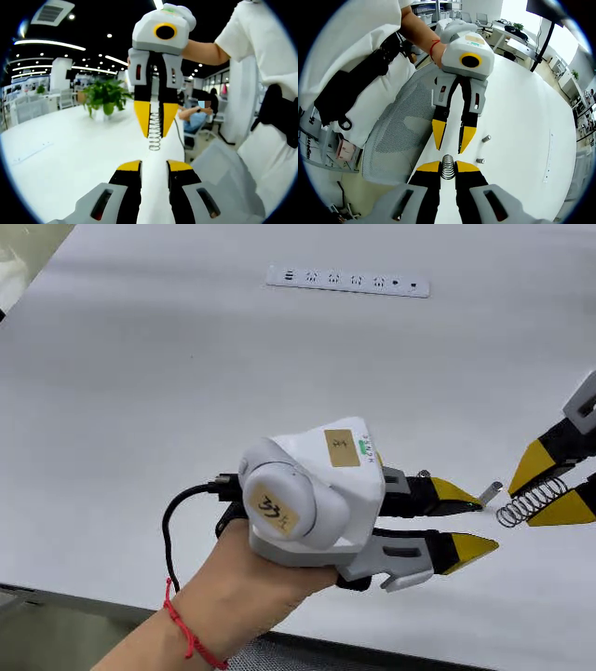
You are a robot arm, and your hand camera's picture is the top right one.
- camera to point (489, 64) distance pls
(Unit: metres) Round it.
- 0.11 metres, roughly.
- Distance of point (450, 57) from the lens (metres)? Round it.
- Around 0.12 metres.
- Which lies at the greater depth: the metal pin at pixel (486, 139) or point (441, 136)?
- The metal pin at pixel (486, 139) lies farther out.
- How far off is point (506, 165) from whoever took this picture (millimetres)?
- 277 millimetres, roughly.
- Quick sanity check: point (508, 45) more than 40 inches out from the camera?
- No
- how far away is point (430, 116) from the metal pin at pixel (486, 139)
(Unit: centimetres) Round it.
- ~21 centimetres
